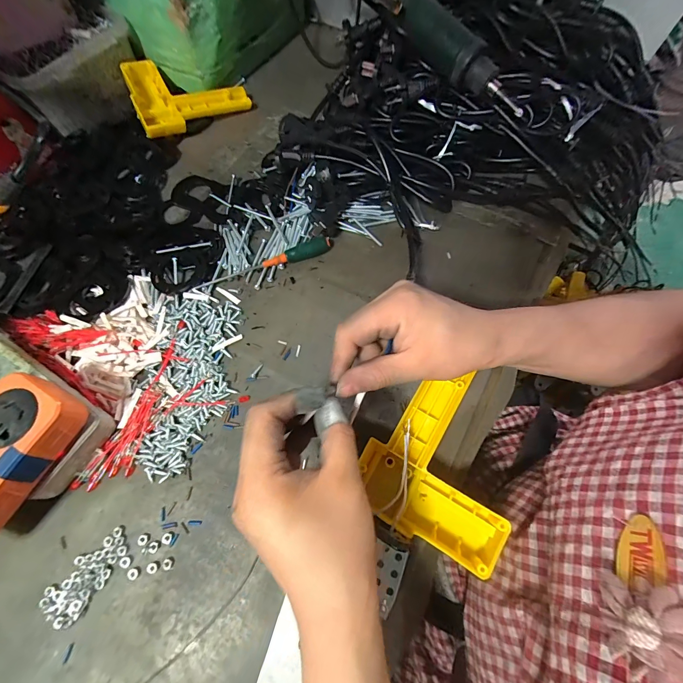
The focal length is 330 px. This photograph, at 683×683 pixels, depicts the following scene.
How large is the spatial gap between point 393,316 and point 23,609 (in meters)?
0.355

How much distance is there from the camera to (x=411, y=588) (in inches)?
9.96

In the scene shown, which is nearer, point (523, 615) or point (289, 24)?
point (523, 615)

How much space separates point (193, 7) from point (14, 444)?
0.575 meters

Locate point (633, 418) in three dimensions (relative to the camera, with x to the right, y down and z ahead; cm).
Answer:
(20.0, 5.2, 22.4)

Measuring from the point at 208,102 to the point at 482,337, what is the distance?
0.540 meters

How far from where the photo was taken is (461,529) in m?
0.258

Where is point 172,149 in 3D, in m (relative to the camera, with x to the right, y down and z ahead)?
(-0.243, -0.277, 0.472)

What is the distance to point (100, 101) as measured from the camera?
492 millimetres

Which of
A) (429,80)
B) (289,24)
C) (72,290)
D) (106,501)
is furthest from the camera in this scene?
(289,24)

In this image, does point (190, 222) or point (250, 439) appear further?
point (190, 222)

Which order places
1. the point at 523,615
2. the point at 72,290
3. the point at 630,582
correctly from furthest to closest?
the point at 72,290 → the point at 523,615 → the point at 630,582

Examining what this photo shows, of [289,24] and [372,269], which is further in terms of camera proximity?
[289,24]

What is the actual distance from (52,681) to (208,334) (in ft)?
0.912

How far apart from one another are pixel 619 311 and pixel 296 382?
0.271m

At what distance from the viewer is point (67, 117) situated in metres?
0.467

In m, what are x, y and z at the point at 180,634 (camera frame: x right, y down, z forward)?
(-0.117, 0.212, 0.237)

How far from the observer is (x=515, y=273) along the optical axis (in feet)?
1.190

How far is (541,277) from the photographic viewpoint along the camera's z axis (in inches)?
14.43

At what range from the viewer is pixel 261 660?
22.9 centimetres

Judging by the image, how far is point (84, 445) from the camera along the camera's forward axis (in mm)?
273

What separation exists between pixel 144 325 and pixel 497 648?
404 millimetres

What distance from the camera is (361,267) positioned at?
36.5 cm
